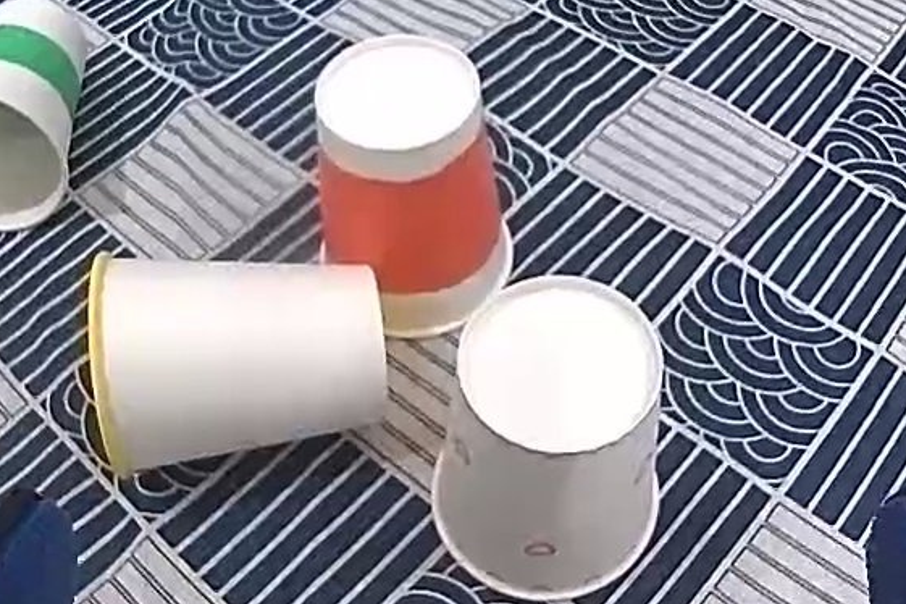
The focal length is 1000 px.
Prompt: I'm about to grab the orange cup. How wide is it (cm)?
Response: Around 5.7cm across.

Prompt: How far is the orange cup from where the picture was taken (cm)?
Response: Estimated at 31.3cm.

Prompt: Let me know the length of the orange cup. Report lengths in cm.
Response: 10.5cm.

